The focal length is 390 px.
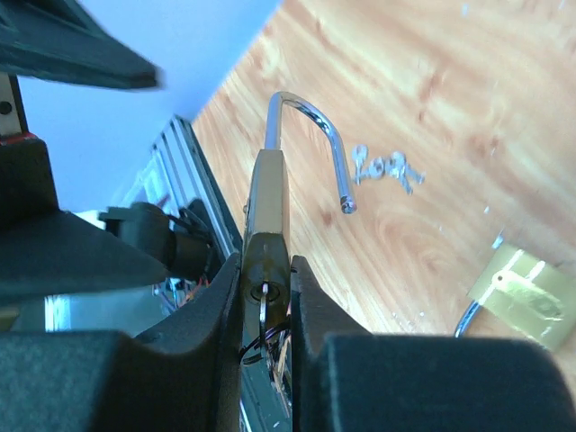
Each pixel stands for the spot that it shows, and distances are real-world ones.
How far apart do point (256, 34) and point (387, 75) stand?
27.6cm

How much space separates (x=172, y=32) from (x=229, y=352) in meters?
0.630

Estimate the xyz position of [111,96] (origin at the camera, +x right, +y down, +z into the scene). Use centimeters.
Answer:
(-29.6, -20.0, 64.3)

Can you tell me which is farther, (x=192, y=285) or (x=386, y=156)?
(x=192, y=285)

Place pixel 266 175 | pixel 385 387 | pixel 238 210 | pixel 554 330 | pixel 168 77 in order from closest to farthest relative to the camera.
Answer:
pixel 385 387, pixel 266 175, pixel 554 330, pixel 238 210, pixel 168 77

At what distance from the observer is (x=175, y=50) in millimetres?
625

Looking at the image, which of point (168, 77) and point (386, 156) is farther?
point (168, 77)

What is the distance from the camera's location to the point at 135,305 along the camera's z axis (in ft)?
2.103

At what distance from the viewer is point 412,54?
40.2 centimetres

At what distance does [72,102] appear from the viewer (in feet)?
2.037

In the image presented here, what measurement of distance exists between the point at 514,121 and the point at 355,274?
19.4 centimetres

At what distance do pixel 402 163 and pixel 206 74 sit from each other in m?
0.438

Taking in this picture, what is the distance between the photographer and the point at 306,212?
448 mm

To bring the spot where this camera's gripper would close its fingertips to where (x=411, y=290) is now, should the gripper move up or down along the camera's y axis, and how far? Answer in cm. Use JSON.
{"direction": "down", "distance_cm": 4.7}

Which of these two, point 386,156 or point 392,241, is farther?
point 386,156

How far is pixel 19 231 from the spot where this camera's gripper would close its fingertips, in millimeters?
119

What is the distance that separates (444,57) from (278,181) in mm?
327

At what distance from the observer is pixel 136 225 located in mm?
437

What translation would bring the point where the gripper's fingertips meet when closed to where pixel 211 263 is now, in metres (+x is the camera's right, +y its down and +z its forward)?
(-0.097, 0.045, 0.374)

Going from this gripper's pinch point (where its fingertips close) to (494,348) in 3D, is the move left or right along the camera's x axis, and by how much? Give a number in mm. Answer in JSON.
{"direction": "right", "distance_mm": 24}

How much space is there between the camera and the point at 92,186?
75.3 cm

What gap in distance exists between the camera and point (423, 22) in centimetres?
40.3

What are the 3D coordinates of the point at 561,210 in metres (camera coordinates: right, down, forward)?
(0.201, -0.004, 0.283)

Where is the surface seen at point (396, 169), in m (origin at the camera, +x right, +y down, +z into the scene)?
(0.107, -0.046, 0.381)

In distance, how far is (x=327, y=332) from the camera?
0.252 feet

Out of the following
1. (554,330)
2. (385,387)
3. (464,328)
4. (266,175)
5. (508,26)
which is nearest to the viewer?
(385,387)

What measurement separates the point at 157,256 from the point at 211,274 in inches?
3.83
